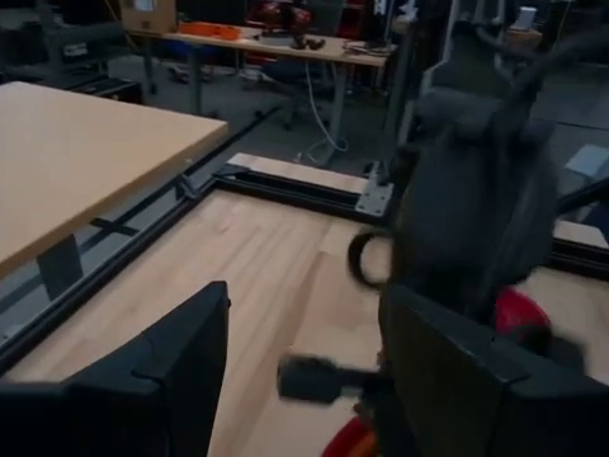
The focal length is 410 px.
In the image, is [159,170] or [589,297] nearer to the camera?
[589,297]

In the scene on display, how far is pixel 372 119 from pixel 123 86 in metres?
2.266

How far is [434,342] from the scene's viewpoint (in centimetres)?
8.0

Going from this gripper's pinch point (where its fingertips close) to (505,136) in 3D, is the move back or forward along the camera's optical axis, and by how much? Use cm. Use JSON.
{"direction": "forward", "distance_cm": 6.8}

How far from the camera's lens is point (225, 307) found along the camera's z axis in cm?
9.1

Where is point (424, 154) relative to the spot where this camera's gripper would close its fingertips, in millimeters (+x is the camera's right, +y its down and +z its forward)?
(50, -53, 76)

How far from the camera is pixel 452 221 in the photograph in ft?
0.595

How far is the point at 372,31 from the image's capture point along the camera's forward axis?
318.2 cm

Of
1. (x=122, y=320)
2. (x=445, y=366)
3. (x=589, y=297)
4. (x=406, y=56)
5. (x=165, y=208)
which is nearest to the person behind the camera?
(x=445, y=366)

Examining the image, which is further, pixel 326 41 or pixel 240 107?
pixel 240 107

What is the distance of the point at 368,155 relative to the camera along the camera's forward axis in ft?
10.725

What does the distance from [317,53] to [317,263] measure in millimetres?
2534

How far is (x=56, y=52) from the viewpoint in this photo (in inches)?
126.43

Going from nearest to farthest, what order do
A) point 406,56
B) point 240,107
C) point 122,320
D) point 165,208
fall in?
1. point 122,320
2. point 165,208
3. point 406,56
4. point 240,107

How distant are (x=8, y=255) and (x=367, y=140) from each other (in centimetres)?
324.4

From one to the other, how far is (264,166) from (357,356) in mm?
539

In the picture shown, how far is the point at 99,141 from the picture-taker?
893 millimetres

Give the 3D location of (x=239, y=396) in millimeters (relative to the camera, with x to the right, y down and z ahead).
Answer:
(-71, 182, 437)

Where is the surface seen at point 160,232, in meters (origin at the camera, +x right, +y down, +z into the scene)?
(-0.241, 0.007, 0.672)

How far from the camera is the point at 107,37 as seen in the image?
3.381 meters

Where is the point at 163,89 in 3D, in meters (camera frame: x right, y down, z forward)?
(-1.417, -1.391, 4.023)

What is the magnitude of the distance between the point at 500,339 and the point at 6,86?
4.922 feet

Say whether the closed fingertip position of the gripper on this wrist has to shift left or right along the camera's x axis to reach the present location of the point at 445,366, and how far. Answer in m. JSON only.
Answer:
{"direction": "right", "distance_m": 0.023}

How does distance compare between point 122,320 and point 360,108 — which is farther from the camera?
point 360,108

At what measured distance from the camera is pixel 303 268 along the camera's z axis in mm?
639

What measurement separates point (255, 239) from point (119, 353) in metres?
0.634

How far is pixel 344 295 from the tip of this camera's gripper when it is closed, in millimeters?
495
